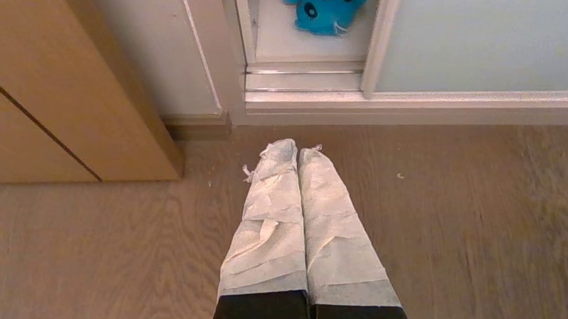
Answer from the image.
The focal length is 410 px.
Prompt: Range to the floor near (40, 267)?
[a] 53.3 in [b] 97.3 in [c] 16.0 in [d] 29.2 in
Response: [d] 29.2 in

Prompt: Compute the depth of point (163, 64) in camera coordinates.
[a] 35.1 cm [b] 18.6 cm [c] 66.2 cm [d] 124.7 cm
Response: [c] 66.2 cm

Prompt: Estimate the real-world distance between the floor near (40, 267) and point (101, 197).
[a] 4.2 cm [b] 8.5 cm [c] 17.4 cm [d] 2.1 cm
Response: [c] 17.4 cm

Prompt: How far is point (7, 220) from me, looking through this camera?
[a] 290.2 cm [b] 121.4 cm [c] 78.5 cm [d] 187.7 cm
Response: [c] 78.5 cm

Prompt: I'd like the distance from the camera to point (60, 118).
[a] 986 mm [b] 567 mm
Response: [b] 567 mm

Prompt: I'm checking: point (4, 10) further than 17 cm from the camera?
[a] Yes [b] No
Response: [a] Yes

